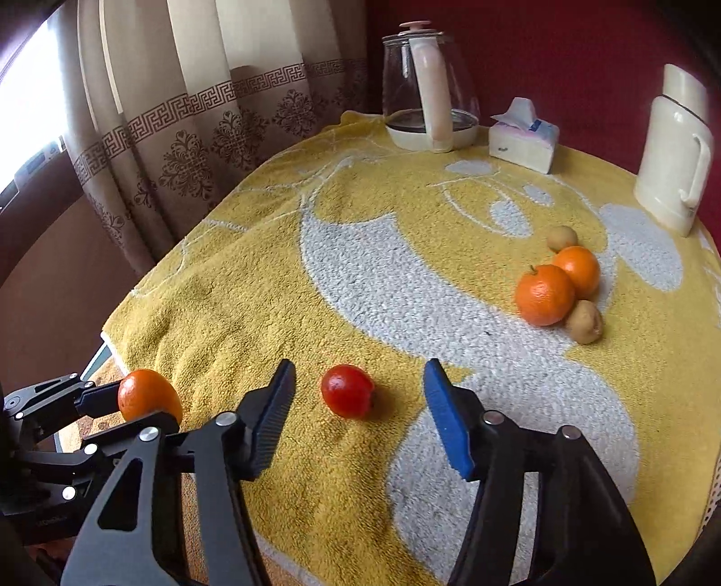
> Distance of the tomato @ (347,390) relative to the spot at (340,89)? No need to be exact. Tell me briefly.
Measured point to point, the spot at (340,89) and the tomato @ (347,390) are 90 cm apart.
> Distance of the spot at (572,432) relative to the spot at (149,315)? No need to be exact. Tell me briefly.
Measured point to point, the spot at (149,315) and the spot at (572,432) are 29 cm apart.
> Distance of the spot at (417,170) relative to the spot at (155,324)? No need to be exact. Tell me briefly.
Measured point to point, the spot at (155,324) and the spot at (417,170) are 32 cm apart.
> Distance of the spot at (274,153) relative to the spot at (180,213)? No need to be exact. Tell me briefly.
Measured point to point, the spot at (180,213) and the spot at (274,153) are 34 cm apart.
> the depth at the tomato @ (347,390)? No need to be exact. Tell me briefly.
The tomato @ (347,390) sits 13 cm from the camera.
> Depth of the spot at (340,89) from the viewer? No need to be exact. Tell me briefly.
Relative to the camera, the spot at (340,89) sits at a depth of 70 cm.
